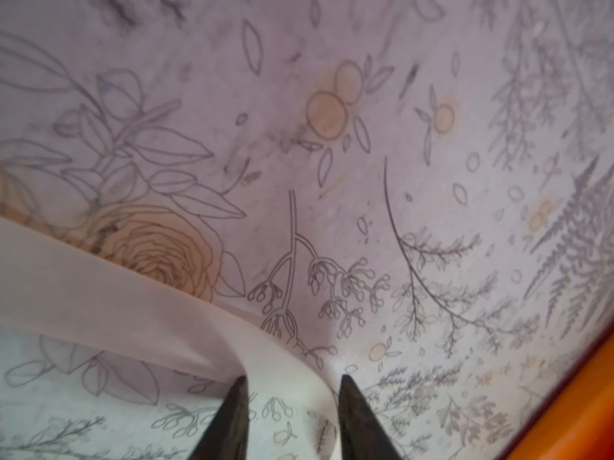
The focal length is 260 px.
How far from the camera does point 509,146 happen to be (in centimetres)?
10.4

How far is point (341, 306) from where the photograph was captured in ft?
0.322

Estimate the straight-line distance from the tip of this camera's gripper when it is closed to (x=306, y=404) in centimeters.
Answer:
2.4

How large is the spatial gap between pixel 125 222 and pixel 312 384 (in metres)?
0.089

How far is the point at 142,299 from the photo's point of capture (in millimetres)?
69

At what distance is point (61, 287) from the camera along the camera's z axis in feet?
0.197

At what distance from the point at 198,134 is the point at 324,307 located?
0.221ft

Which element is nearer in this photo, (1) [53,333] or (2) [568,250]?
(1) [53,333]

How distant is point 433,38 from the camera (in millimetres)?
79

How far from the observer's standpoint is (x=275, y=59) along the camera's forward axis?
0.065 m

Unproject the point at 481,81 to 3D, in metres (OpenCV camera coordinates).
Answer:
(0.057, -0.045, 0.090)

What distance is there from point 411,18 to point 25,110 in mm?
94

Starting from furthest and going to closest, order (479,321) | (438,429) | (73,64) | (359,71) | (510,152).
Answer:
1. (438,429)
2. (479,321)
3. (510,152)
4. (359,71)
5. (73,64)

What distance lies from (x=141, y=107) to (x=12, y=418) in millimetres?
89

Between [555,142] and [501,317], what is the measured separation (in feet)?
0.274

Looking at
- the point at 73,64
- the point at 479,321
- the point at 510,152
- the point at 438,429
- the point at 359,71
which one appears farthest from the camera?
the point at 438,429

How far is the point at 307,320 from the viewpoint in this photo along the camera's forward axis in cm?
9.4

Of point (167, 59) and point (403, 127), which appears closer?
point (167, 59)

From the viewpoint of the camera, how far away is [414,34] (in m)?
0.076

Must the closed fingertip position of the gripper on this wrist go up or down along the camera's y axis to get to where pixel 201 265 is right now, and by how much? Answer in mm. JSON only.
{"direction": "up", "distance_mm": 45}

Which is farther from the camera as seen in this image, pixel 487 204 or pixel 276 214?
pixel 487 204

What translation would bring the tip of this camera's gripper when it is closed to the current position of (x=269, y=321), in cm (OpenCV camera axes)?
(-0.8, -2.5, -0.4)

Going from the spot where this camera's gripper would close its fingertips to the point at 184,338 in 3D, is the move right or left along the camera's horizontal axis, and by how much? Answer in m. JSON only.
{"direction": "left", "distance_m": 0.033}

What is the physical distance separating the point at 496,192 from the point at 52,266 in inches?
5.86

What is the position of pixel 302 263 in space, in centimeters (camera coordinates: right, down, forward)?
(-0.2, 1.1, 8.6)

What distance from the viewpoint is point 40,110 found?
0.166 ft

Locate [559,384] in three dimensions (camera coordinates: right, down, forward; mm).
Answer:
(196, 113, 205)
